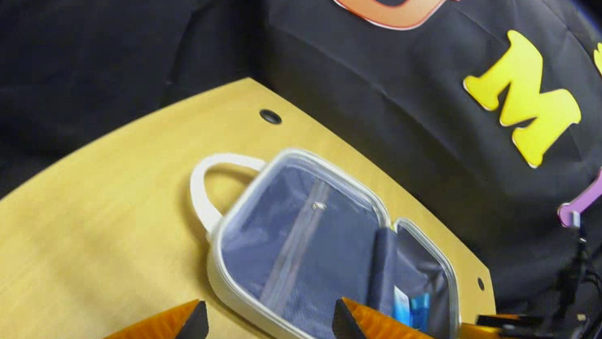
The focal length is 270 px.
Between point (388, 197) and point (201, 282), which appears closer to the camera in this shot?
point (201, 282)

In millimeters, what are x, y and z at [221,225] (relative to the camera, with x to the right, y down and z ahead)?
(-69, 55, 214)

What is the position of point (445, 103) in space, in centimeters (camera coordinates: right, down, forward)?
(36.0, -19.6, 56.3)

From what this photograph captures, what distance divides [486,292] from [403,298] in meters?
0.532

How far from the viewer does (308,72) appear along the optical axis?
0.621m

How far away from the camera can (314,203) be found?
0.346 meters

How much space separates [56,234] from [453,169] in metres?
0.812

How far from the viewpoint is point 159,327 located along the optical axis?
0.086 m

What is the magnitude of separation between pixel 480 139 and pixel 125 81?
3.153ft

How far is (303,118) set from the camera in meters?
0.649

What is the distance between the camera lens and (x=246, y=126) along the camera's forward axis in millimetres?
479

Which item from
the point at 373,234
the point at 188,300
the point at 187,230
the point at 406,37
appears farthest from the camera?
the point at 406,37

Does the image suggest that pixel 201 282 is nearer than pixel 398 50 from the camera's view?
Yes

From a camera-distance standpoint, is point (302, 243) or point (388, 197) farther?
point (388, 197)

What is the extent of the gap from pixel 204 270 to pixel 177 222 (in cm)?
6.7

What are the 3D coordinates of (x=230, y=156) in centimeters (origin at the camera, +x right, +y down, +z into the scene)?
(-9.0, -2.1, 32.8)

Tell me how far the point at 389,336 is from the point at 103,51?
0.776 meters

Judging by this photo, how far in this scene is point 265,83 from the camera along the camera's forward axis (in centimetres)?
67.1

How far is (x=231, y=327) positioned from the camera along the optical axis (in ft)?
0.676

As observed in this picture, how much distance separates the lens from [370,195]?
40.8cm

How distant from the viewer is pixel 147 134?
0.325m

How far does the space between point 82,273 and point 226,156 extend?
0.231 meters

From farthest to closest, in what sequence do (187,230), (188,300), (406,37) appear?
(406,37) → (187,230) → (188,300)
